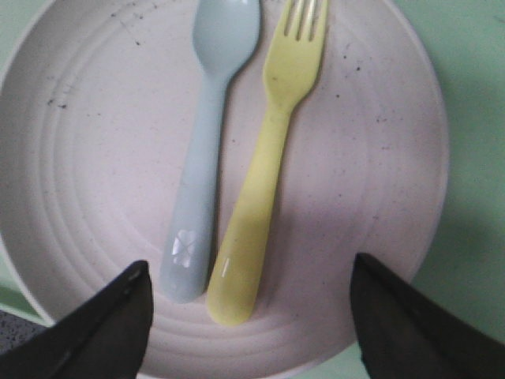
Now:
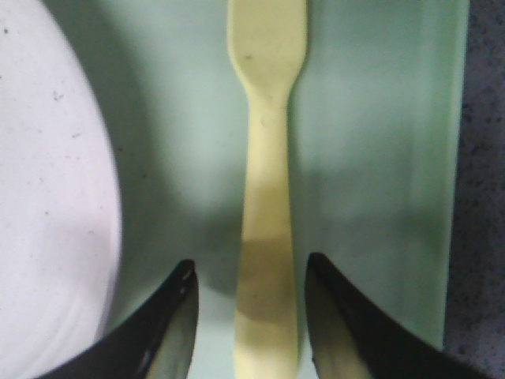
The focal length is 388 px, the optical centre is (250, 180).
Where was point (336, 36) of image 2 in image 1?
out of view
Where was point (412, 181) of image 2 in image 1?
out of view
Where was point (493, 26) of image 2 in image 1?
out of view
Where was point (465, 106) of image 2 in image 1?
out of view
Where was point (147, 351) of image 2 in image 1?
on the gripper
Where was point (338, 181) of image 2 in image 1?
out of view
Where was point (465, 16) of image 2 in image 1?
out of view
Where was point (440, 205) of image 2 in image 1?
out of view
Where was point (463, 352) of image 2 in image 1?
out of view
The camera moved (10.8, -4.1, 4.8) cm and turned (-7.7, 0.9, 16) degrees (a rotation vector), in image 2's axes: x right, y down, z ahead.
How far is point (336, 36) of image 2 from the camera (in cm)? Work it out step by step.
In image 1: out of view, so can't triangulate
Depth ≈ 12.7 cm
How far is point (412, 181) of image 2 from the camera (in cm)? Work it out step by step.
In image 1: out of view, so can't triangulate
Depth ≈ 12.9 cm
